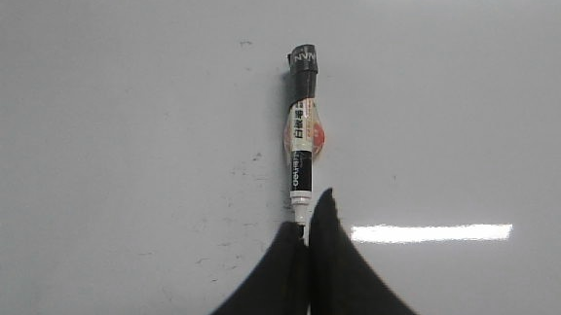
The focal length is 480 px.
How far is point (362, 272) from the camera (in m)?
0.09
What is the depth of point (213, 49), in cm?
36.9
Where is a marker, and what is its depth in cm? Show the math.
Position in the image: (304, 134)
Edge pixels: (304, 45), (304, 229)
Size in pixels = 229 - 45 = 184 px
True size ~ 13.1 cm
Depth = focal length * true size / size in pixels = 480 * 13.1 / 184 = 34.2 cm
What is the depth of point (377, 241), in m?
0.33
